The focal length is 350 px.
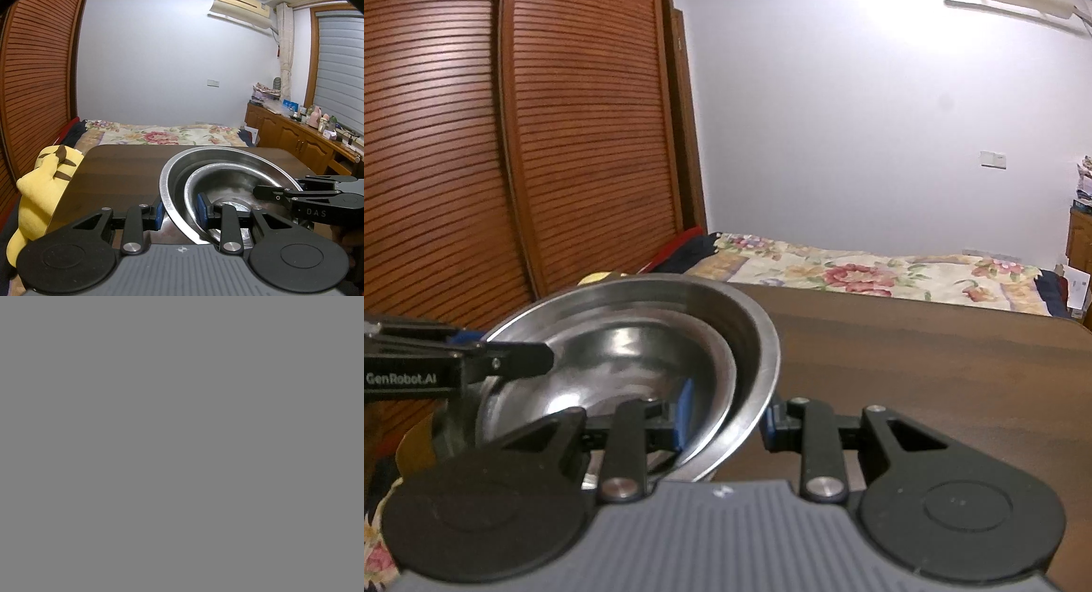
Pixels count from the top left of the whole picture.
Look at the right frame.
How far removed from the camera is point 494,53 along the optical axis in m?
0.600

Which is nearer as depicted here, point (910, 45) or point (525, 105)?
point (525, 105)

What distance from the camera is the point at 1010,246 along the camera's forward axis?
1.576 meters

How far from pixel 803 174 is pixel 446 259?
76.99 inches

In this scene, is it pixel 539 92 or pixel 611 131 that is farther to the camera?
pixel 611 131

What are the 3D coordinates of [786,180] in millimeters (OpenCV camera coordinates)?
(371, -737, 2138)

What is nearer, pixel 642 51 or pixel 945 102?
pixel 642 51

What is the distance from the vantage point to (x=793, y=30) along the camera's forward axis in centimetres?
167.2

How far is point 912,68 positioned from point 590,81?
5.628ft

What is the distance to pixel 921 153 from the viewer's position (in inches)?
65.76

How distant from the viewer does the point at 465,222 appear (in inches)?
26.29

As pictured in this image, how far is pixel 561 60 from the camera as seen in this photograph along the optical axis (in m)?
0.773

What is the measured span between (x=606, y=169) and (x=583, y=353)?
1.010 meters

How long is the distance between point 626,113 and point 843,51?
56.08 inches

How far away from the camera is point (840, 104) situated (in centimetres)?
177.6

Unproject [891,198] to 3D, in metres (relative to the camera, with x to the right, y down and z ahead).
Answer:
(0.973, -0.587, 1.866)

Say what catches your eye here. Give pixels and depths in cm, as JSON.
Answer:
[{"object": "slatted wooden door", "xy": [487, 158], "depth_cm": 68.8}]

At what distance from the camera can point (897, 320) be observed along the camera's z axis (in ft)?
1.158
